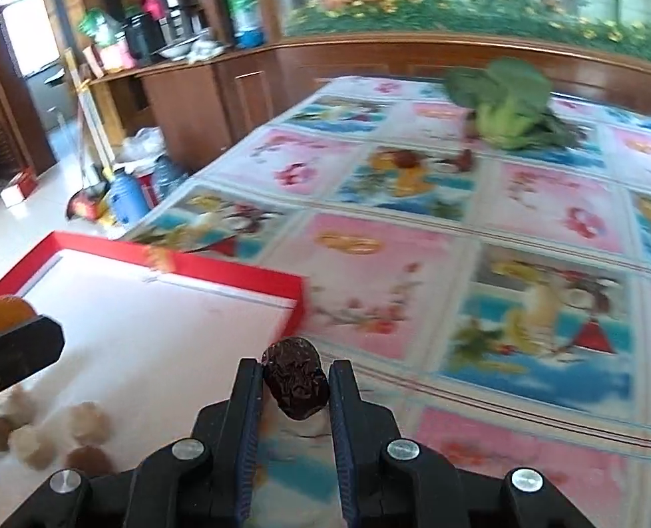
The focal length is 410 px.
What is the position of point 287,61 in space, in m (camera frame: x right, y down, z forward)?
(-0.129, -0.735, 1.356)

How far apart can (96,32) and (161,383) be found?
190.6 centimetres

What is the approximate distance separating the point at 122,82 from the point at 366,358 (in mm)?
2094

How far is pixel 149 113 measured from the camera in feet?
6.329

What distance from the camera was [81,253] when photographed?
1.057 feet

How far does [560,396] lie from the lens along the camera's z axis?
0.192 m

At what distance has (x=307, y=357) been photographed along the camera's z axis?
4.65 inches

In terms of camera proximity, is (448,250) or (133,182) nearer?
(448,250)

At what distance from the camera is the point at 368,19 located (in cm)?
118.8

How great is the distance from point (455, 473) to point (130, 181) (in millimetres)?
1749

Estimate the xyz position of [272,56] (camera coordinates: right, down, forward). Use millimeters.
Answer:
(-182, -755, 1350)

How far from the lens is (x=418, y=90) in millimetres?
578

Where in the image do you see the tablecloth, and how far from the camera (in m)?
(553,241), 0.288 m

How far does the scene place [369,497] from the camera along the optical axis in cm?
6.8

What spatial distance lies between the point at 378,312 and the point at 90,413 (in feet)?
0.607

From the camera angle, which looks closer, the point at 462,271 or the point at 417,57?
the point at 462,271

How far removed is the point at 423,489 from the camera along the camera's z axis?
6.4cm

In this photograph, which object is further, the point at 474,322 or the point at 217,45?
the point at 217,45
